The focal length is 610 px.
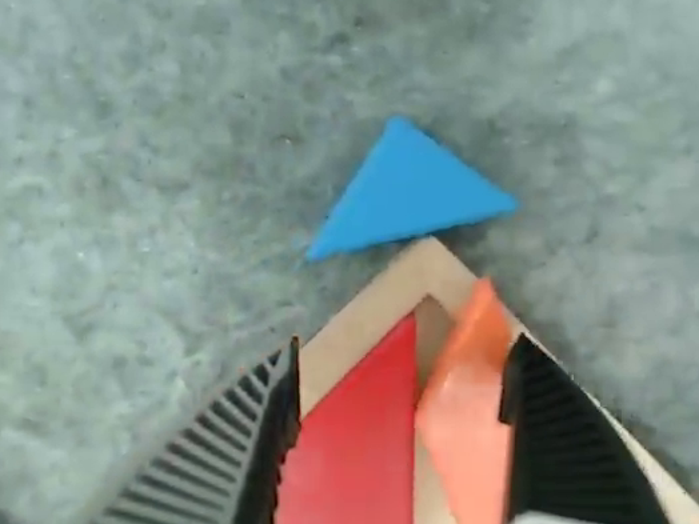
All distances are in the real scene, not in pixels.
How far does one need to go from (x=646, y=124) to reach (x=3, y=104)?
0.144 meters

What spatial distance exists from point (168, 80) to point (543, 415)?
0.342 ft

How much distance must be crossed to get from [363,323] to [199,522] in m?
0.062

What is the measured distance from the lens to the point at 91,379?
0.470ft

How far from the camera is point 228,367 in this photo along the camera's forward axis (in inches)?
5.69

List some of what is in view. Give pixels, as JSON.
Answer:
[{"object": "blue triangle", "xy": [406, 198]}]

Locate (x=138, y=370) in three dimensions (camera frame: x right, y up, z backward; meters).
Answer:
(-0.050, -0.025, -0.143)

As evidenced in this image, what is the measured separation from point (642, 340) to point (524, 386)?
5.9 centimetres

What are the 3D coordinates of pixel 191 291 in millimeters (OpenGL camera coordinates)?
(-37, -7, -140)

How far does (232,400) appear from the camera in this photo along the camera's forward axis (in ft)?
0.341

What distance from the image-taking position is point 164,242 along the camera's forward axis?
0.138m

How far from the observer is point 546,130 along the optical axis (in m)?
0.143

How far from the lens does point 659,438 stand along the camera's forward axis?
0.152 meters

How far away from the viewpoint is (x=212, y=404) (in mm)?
103

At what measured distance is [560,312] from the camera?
0.496 feet
